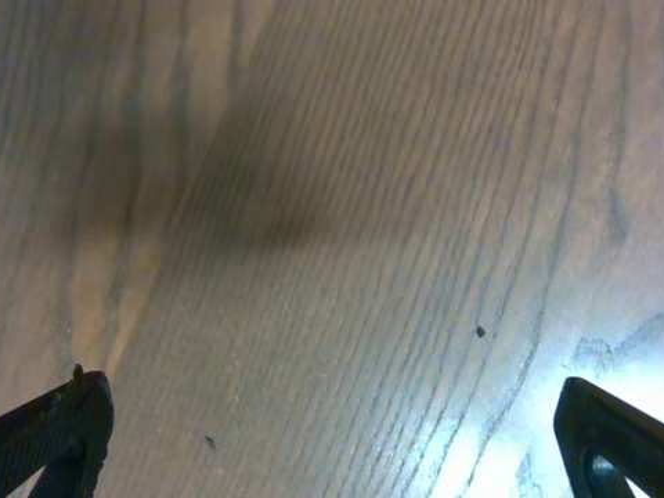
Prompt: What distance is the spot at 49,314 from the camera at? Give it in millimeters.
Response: 203mm

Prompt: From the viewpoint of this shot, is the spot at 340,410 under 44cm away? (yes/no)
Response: yes

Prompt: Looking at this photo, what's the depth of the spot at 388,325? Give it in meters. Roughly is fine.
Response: 0.20m

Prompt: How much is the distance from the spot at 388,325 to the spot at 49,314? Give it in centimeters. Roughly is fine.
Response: 15cm

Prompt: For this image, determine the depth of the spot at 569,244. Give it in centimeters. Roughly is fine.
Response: 19cm

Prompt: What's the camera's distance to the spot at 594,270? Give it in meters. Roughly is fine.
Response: 0.19m

